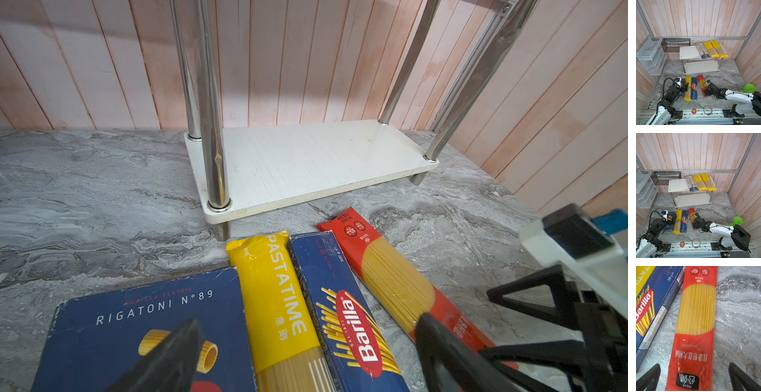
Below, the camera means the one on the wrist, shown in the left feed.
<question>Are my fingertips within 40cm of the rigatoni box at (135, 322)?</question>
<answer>Yes.</answer>
